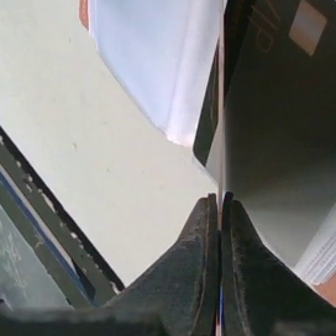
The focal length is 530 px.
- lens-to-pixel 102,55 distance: 21.9 centimetres.
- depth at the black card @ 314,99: 12.6 centimetres.
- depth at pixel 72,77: 27.8 centimetres.
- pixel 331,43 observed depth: 11.5 centimetres.
